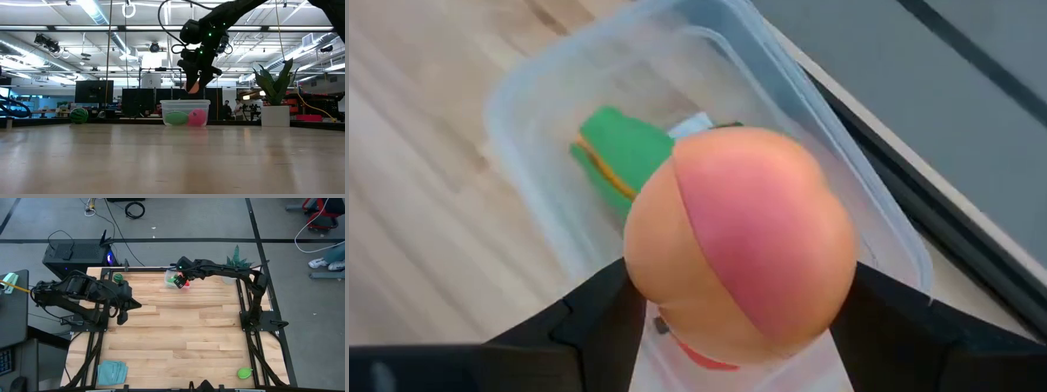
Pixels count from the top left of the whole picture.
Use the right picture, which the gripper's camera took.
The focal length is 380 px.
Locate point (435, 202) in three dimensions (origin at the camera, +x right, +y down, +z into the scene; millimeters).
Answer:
(-158, 4, 231)

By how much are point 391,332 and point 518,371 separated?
23.8 cm

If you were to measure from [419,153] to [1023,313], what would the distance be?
0.39 m

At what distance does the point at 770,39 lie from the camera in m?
0.18

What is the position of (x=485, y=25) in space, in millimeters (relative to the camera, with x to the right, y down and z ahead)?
(-141, -114, 257)

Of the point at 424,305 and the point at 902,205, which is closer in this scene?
the point at 424,305

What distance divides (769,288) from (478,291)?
0.21 metres

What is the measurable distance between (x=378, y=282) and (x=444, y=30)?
0.16 meters

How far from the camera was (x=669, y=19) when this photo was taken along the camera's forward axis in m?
0.18

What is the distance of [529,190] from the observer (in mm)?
151

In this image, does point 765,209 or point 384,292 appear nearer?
point 765,209

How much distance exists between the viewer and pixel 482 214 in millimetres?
232

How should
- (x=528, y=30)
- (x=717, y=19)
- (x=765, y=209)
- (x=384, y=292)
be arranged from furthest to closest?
(x=528, y=30) > (x=384, y=292) > (x=717, y=19) > (x=765, y=209)

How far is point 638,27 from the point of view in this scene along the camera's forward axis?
0.17 m

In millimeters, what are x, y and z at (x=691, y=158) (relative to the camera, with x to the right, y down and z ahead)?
(-1, -8, 82)

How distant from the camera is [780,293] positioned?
0.245 feet

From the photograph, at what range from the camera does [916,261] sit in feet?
0.51

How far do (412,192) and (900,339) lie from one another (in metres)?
0.27

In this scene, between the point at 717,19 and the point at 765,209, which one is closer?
the point at 765,209

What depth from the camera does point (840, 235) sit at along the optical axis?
0.261ft

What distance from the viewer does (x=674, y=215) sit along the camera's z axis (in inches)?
3.06

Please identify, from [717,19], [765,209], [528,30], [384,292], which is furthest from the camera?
[528,30]

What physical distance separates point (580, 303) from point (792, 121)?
0.14 metres
